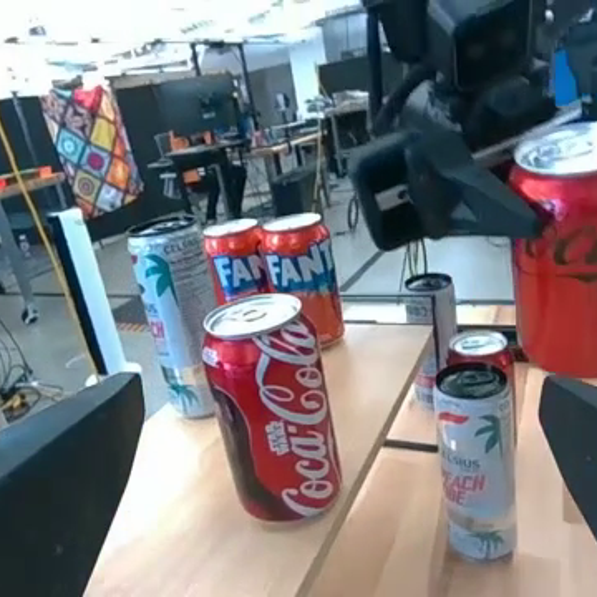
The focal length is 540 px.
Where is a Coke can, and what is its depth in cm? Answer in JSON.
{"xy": [262, 342], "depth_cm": 26.8}
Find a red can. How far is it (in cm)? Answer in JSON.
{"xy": [296, 239], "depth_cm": 47.4}
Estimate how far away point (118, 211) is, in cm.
565.4
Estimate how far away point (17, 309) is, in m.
4.072
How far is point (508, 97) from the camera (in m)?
0.295
